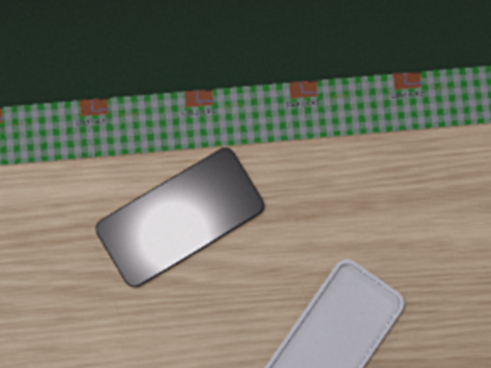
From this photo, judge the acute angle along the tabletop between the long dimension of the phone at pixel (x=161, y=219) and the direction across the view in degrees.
31
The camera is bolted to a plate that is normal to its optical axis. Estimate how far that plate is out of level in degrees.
9
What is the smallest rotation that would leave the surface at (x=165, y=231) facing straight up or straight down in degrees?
0
